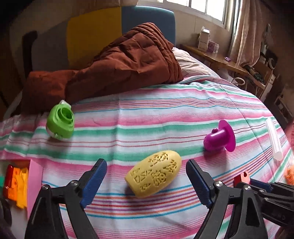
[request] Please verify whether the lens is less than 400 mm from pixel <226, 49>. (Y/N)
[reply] N
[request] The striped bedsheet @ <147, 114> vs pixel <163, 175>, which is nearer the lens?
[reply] Pixel <163, 175>
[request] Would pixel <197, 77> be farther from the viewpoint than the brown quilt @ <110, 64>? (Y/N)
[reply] Y
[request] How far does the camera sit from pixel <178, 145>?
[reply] ~17.0 cm
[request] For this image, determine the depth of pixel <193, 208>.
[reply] ~11.0 cm
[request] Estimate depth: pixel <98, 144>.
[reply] ~16.4 cm
